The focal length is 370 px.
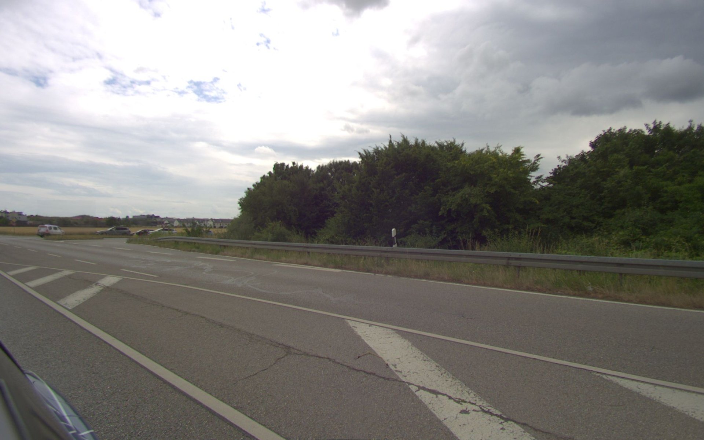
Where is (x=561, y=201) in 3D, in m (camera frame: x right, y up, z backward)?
(9.90, 0.80, -16.87)

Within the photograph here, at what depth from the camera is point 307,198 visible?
3088 cm

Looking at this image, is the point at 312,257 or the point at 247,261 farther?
the point at 247,261

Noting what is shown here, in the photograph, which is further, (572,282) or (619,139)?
(619,139)

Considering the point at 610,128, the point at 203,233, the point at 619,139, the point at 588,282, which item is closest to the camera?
the point at 588,282

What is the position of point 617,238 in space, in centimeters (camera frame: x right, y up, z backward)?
(1046, -76, -1412)

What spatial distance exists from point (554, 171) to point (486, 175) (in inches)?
140

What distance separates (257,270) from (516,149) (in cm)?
1297

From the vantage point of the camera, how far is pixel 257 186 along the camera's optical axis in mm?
33300

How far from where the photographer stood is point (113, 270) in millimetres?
12774

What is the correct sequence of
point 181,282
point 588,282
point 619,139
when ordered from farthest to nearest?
point 619,139
point 181,282
point 588,282

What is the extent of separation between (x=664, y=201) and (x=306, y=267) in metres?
14.7

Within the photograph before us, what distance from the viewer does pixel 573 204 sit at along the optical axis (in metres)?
16.6

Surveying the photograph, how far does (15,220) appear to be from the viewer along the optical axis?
66.0 metres

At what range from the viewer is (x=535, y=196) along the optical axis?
17755 mm

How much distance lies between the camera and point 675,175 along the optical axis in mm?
15973

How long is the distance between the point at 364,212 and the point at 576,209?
9921 millimetres

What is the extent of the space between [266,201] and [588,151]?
21.5m

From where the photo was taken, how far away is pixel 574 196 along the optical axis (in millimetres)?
17120

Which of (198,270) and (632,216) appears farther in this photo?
(632,216)

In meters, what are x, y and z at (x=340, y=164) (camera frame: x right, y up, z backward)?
(-0.71, 6.05, -42.28)

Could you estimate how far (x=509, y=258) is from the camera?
8816 mm

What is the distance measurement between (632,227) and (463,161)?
7.38 m
